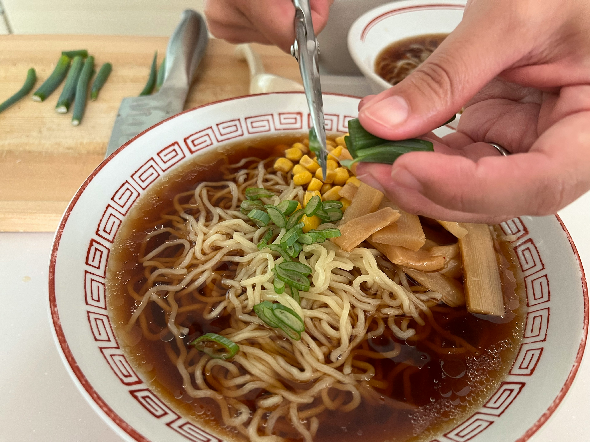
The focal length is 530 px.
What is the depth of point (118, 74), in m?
0.602
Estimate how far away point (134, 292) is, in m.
0.392
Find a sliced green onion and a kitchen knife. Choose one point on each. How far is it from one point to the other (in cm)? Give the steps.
Sliced green onion: at (82, 91), depth ≈ 56.3 cm
Kitchen knife: at (172, 86), depth ≈ 54.2 cm
Difference in the image plane ≈ 9.9 cm
Depth difference = 56.3 - 54.2 = 2.1 cm
Total distance = √(difference in the image plane² + depth difference²) = √(9.9² + 2.1²) = 10.1 cm
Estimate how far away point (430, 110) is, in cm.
30.6
